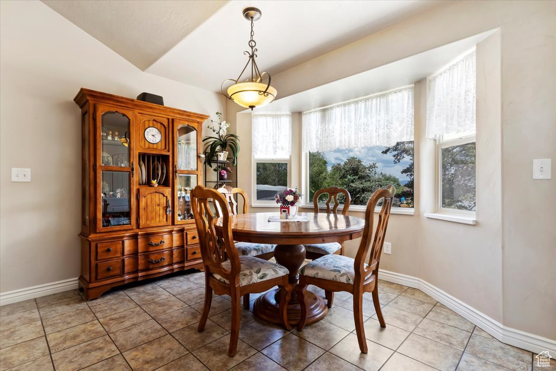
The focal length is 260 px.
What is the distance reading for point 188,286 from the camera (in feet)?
9.07

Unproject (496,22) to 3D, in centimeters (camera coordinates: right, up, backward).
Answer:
(153, 114, -182)

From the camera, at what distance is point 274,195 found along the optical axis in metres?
4.01

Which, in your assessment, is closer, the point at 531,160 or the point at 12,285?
the point at 531,160

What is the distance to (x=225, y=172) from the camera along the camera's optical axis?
3662mm

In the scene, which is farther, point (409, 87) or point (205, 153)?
point (205, 153)

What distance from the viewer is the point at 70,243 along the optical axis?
107 inches

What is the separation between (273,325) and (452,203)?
197cm

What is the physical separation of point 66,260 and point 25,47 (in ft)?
6.92

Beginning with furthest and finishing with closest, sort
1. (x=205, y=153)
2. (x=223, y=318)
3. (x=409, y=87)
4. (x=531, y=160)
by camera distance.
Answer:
(x=205, y=153), (x=409, y=87), (x=223, y=318), (x=531, y=160)

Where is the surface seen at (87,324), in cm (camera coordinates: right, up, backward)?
(-147, -107, -201)

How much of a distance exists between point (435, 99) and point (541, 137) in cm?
101

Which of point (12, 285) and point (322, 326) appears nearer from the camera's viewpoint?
point (322, 326)

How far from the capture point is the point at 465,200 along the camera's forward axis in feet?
7.61

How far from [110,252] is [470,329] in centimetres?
316

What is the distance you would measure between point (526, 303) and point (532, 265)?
0.26 metres

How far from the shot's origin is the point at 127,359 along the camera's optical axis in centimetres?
159

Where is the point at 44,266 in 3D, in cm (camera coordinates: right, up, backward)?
(-231, -80, -258)

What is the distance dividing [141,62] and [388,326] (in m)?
3.64

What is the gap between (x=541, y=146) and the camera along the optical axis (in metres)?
1.65

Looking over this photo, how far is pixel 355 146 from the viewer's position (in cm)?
327

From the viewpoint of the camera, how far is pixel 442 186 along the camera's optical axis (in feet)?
8.48

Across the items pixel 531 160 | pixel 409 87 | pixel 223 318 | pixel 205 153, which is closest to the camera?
pixel 531 160
